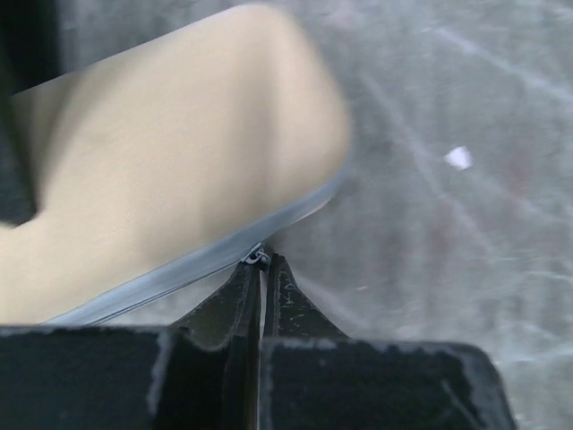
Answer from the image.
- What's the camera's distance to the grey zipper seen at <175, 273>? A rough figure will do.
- approx. 12 cm
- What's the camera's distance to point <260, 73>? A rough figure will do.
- approx. 12 cm
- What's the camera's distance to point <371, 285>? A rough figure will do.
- approx. 16 cm
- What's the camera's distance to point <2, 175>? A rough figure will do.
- approx. 10 cm
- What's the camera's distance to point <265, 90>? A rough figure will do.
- approx. 12 cm
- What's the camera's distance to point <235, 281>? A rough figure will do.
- approx. 11 cm
